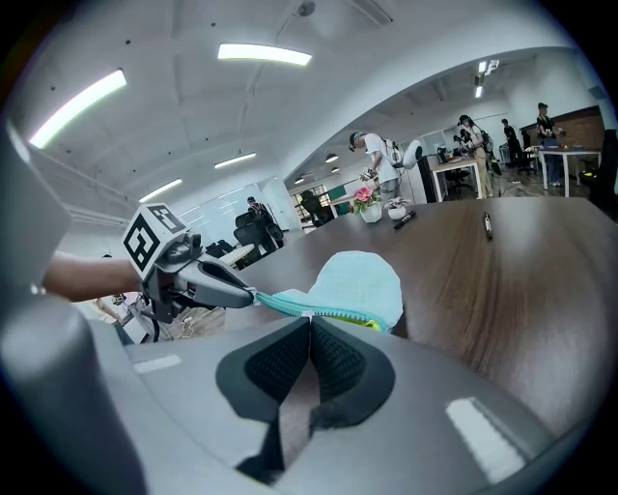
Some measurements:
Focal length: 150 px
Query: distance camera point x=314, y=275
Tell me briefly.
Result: Its depth is about 14.5 in.
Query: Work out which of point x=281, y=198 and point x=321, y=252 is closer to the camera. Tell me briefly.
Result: point x=321, y=252
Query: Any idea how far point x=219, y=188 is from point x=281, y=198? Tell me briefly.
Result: roughly 85.6 in
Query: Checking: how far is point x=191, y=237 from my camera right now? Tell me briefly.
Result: Roughly 6.7 in from the viewpoint.
